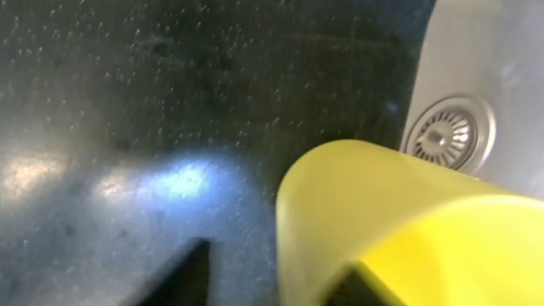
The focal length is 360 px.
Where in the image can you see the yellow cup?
[420, 228]

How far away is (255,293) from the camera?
0.543 feet

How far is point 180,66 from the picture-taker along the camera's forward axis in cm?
12.4

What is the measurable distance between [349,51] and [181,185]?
85 millimetres

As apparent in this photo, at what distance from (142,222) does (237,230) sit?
0.04 metres

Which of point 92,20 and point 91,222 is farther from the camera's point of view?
point 91,222

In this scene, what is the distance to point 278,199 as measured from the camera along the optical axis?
15.3cm

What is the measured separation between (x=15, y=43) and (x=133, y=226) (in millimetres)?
76

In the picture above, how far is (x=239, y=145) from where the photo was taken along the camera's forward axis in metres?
0.14

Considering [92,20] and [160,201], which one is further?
[160,201]

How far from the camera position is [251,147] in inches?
5.63

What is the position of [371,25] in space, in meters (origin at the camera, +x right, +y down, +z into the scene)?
(0.039, -0.050, 0.142)

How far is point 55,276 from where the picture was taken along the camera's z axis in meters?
0.14

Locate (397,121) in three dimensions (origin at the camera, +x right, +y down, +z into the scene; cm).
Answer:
(5.4, -1.4, 15.8)

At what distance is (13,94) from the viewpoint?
111mm

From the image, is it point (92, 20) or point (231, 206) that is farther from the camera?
point (231, 206)

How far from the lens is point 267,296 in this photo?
0.553 ft

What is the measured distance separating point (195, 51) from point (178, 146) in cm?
3.6
